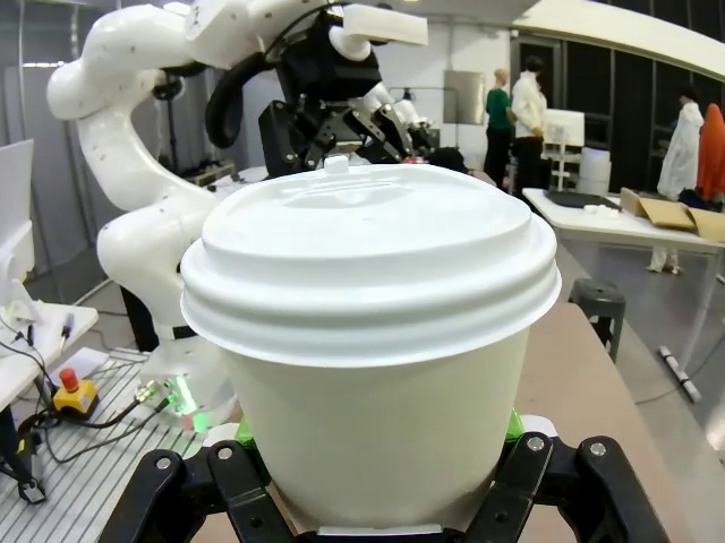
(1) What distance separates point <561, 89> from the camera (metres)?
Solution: 5.320 metres
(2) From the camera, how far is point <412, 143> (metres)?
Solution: 2.033 metres
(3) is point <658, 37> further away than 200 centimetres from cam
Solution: Yes
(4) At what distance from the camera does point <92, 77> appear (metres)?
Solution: 0.531 metres
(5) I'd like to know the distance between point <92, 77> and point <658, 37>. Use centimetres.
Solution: 728.1 centimetres
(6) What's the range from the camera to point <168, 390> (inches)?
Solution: 27.8 inches
